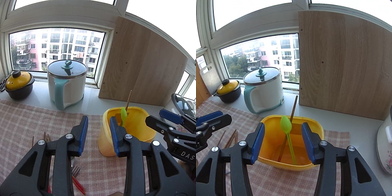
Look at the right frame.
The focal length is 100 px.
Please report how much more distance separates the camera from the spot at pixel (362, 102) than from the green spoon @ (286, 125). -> ~5.5 inches
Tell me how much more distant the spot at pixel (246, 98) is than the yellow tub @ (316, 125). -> ~5.1 inches
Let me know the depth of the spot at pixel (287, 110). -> ~17.1 inches
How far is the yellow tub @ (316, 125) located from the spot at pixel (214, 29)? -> ~32.9 inches
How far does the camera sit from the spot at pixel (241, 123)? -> ~14.6 inches
